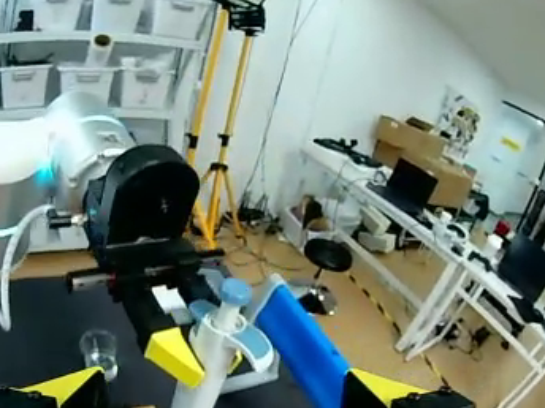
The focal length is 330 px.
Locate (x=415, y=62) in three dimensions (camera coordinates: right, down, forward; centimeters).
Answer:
(162.0, -161.7, 326.6)

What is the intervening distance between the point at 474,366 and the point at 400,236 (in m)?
1.553

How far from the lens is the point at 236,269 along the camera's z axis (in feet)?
7.486

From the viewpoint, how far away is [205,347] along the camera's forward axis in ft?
0.588

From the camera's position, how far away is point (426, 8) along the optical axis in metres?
2.994

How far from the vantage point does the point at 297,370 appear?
391 millimetres

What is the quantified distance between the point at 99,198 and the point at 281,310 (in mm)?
294

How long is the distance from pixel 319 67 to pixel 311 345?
108.43 inches

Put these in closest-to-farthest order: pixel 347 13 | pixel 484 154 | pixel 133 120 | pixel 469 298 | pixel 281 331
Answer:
pixel 281 331 → pixel 469 298 → pixel 133 120 → pixel 347 13 → pixel 484 154

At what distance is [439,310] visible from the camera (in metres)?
1.686

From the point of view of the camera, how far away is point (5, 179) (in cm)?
24.6

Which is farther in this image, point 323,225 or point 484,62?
point 484,62

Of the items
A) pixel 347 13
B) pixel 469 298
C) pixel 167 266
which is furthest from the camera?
pixel 347 13

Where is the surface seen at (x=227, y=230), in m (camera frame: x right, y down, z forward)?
(-0.371, 0.213, 2.735)

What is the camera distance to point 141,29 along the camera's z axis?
1.641 meters

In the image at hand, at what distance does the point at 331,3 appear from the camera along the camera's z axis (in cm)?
250.2

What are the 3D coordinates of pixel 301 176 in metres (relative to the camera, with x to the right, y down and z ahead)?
(0.280, -0.267, 3.189)

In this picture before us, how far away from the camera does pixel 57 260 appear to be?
1.733 metres

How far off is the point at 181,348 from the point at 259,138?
265.2 cm

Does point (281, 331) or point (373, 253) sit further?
point (373, 253)

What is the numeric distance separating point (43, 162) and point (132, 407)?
43.3cm

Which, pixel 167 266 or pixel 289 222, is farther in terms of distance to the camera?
pixel 289 222

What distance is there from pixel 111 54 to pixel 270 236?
6.203ft
